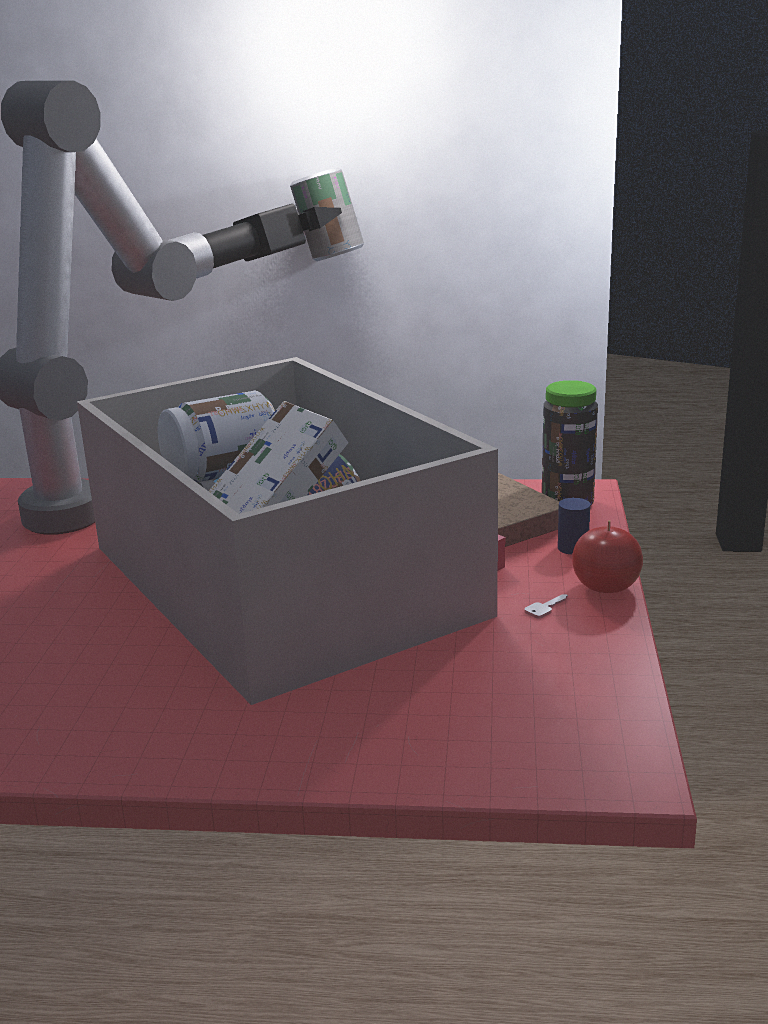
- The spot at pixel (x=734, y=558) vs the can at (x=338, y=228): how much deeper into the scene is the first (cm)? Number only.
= 134.1
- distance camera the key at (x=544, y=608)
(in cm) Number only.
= 108.2
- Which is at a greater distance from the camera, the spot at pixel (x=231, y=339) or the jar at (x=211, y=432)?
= spot at pixel (x=231, y=339)
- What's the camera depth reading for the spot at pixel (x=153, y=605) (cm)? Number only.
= 112.5
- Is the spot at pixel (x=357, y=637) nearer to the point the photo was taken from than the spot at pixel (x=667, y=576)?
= Yes.
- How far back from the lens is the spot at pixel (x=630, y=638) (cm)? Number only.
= 103.2
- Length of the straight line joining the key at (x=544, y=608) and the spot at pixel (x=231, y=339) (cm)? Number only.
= 79.4
